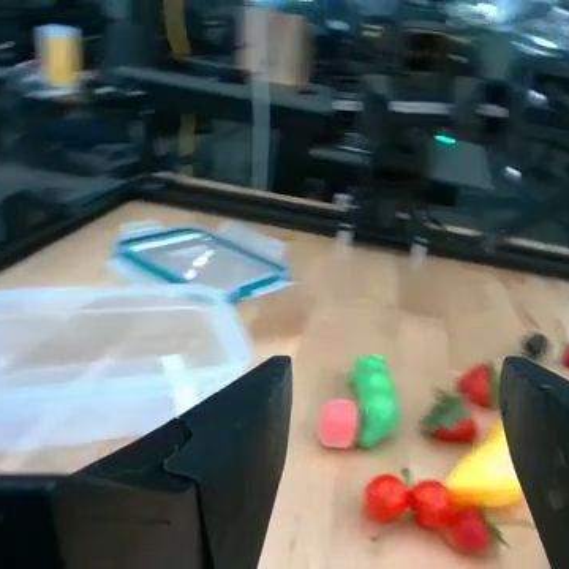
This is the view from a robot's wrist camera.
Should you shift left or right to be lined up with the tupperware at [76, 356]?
Left.
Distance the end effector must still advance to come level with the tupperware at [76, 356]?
23.6 centimeters.
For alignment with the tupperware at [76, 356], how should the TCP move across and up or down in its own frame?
21.1 centimeters left, 11.8 centimeters down.
